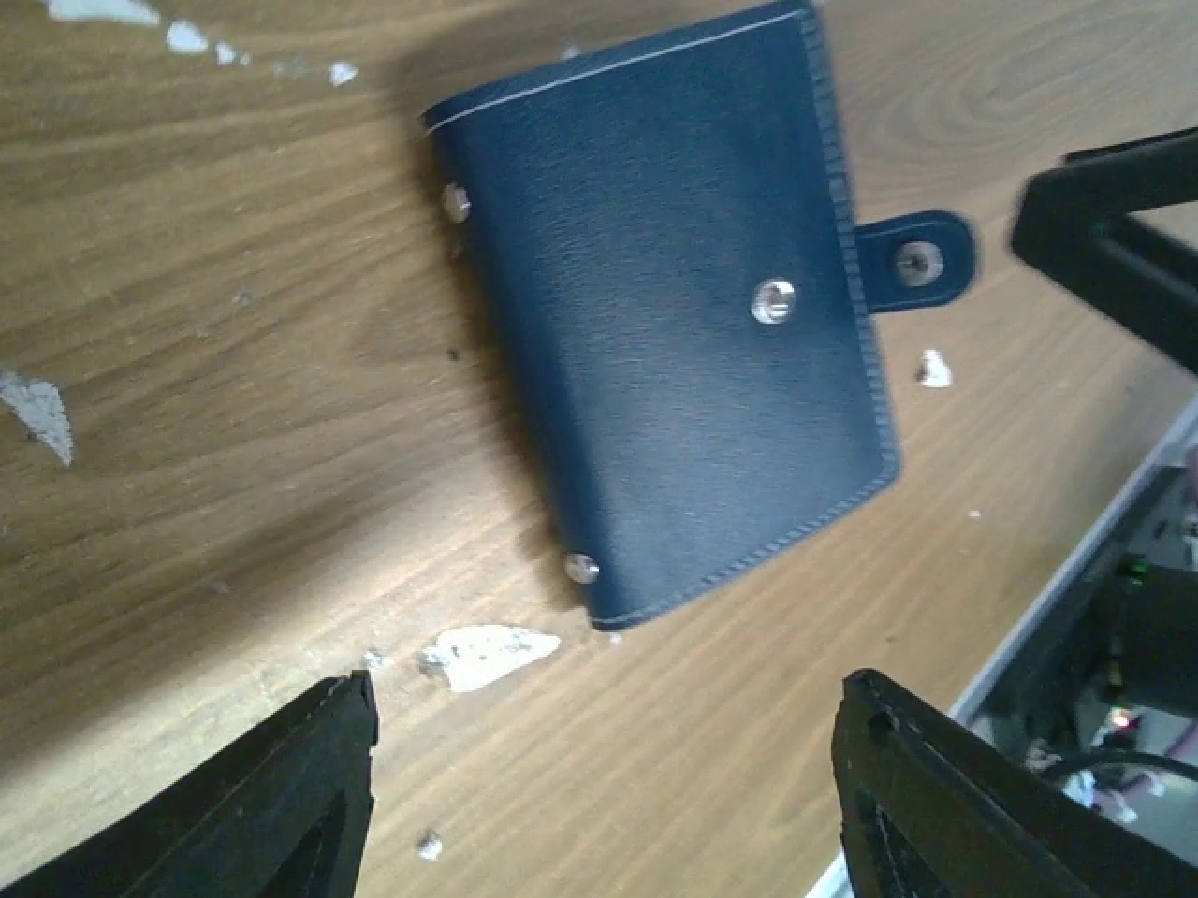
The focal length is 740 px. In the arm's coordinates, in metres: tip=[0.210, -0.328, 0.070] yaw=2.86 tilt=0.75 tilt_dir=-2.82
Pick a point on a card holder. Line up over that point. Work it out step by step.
Card holder: at (650, 204)
Going straight down, the gripper lands at: (421, 626)
Offset right in the image: about 0.033 m
Offset up in the image: about 0.077 m
Image right, in the arm's axes = (cos(yaw), sin(yaw)) = (cos(2.86), sin(2.86)) = (-0.961, 0.278)
Image up, in the arm's axes = (-sin(yaw), cos(yaw)) = (-0.278, -0.961)
Move = offset right * image right + offset up * image up = 0.033 * (-0.961, 0.278) + 0.077 * (-0.278, -0.961) = (-0.053, -0.065) m
New position = tip + move = (0.210, -0.328) + (-0.053, -0.065) = (0.157, -0.393) m
Distance to move = sqrt((-0.053)^2 + (-0.065)^2) = 0.084 m
Already lined up (within 0.02 m)? 0.084 >= 0.02, so no
